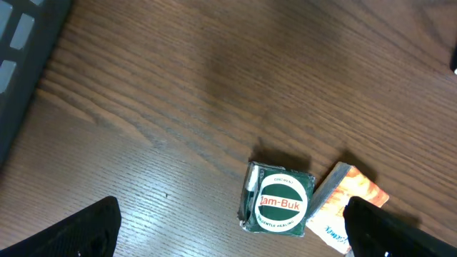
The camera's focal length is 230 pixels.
Operator: How far forward must the end effector still travel before its fingertips come level with the green Zam-Buk box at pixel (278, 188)? Answer in cm. Reply in plain English.
Robot: 9.8cm along the approach axis.
Operator: Looking down from my wrist, is the green Zam-Buk box off to my left?
Robot: no
